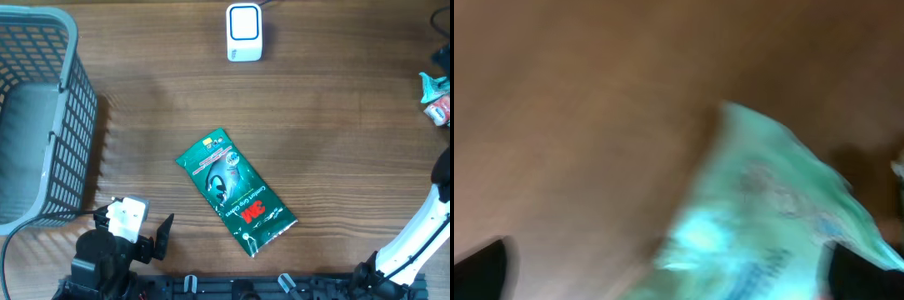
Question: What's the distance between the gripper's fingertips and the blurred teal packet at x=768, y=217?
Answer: 8.2 centimetres

